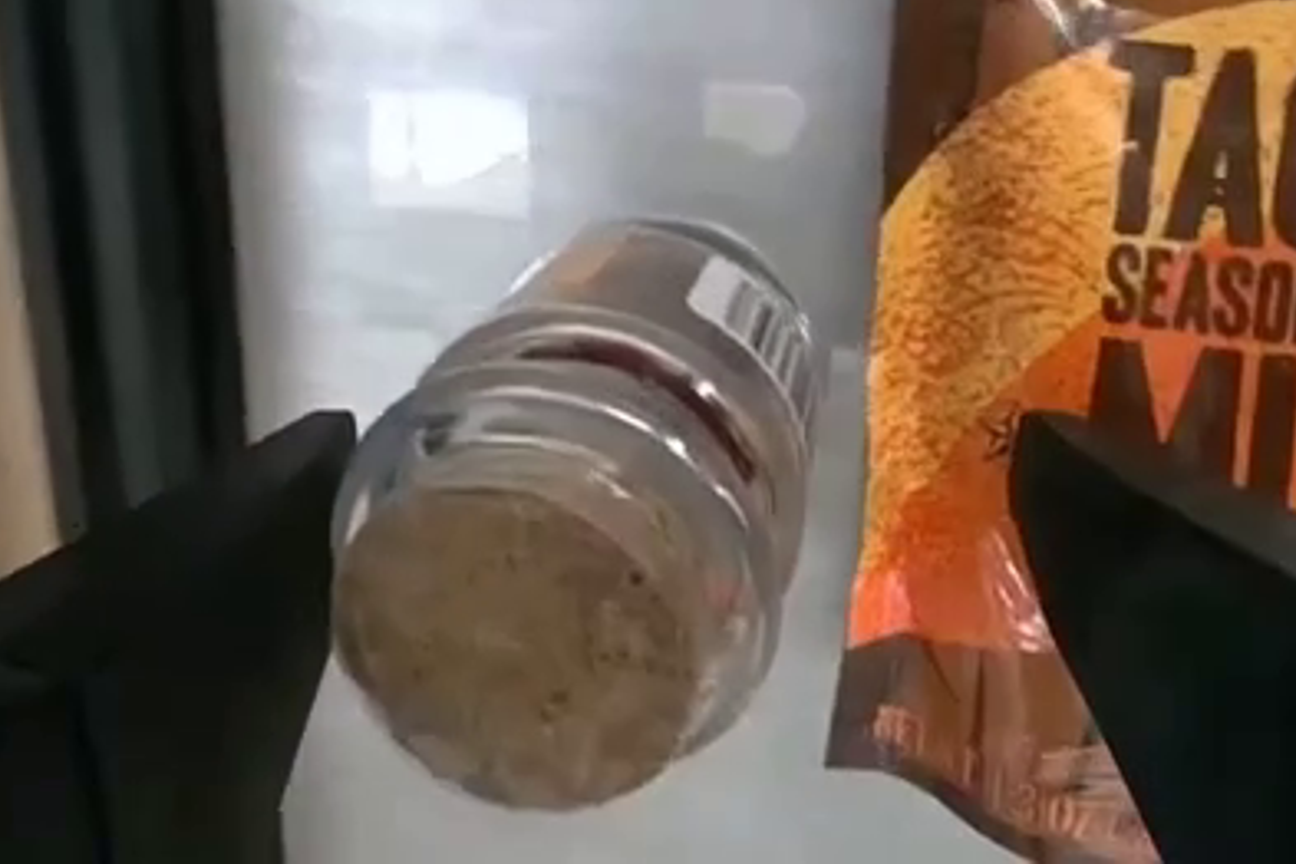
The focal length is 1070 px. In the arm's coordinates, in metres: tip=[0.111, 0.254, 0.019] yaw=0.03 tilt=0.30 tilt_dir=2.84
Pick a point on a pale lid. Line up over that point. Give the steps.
Pale lid: pixel (568, 552)
Going straight down, the gripper lands at: (699, 466)
Error right in the picture ≈ -0.003 m
Error up in the picture ≈ 0.006 m, ignoring height (the point only appears below the landing spot because of the viewpoint)
Picture right, in the arm's axes = (cos(yaw), sin(yaw)) = (cos(0.03), sin(0.03)) = (1.000, 0.030)
Picture up, in the arm's axes = (-sin(yaw), cos(yaw)) = (-0.030, 1.000)
Move = error right × picture right + error up × picture up = -0.003 × (1.000, 0.030) + 0.006 × (-0.030, 1.000) = (-0.003, 0.006) m
Target = tip + move = (0.111, 0.254) + (-0.003, 0.006) = (0.108, 0.260) m
Distance to move = √((-0.003)² + 0.006²) = 0.007 m
Lined up before the move (within 0.02 m)? 0.007 < 0.02, so yes
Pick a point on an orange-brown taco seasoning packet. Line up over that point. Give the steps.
Orange-brown taco seasoning packet: pixel (1254, 272)
Going straight down, the gripper lands at: (699, 466)
Error right in the picture ≈ 0.053 m
Error up in the picture ≈ 0.019 m
Picture right, in the arm's axes = (cos(yaw), sin(yaw)) = (cos(0.03), sin(0.03)) = (1.000, 0.030)
Picture up, in the arm's axes = (-sin(yaw), cos(yaw)) = (-0.030, 1.000)
Move = error right × picture right + error up × picture up = 0.053 × (1.000, 0.030) + 0.019 × (-0.030, 1.000) = (0.052, 0.021) m
Target = tip + move = (0.111, 0.254) + (0.052, 0.021) = (0.163, 0.275) m
Distance to move = √(0.052² + 0.021²) = 0.056 m
Lined up before the move (within 0.02 m)? 0.056 ≥ 0.02, so no
